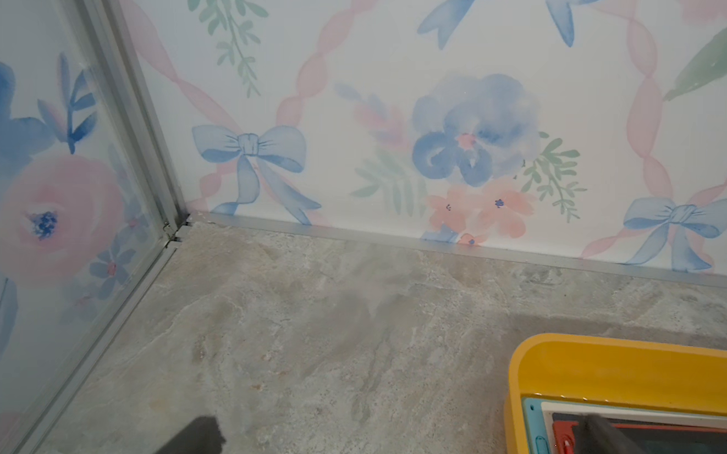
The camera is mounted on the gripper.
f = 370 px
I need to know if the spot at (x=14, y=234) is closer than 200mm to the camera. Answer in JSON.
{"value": false}
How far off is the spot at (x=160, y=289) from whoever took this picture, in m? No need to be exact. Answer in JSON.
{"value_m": 0.44}
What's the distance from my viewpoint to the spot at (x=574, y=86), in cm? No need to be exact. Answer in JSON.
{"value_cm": 37}
